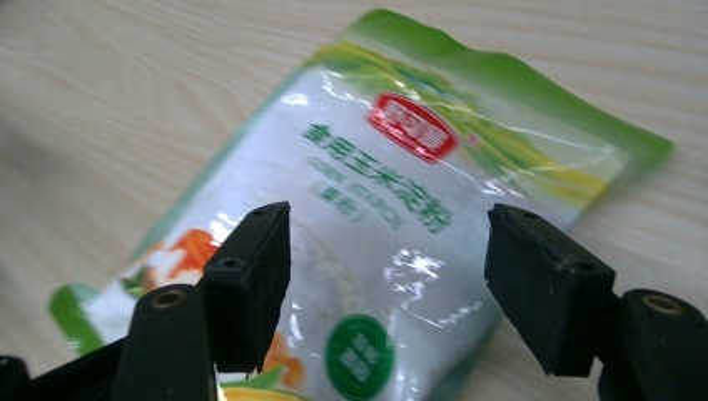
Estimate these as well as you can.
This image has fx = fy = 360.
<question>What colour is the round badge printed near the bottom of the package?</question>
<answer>The round badge is green.</answer>
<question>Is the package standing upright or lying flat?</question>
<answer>It is lying flat on the surface.</answer>
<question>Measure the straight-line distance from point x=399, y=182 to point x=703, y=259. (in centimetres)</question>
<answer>10.8 cm</answer>
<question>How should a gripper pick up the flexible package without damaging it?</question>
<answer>It should grip the package gently but securely, avoiding a hard squeeze that could tear or burst it.</answer>
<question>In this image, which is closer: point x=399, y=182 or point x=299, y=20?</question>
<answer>point x=399, y=182</answer>
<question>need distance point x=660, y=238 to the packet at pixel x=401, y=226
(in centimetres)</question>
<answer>9.3 cm</answer>
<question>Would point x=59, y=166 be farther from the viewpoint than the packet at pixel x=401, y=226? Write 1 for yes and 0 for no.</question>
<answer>1</answer>
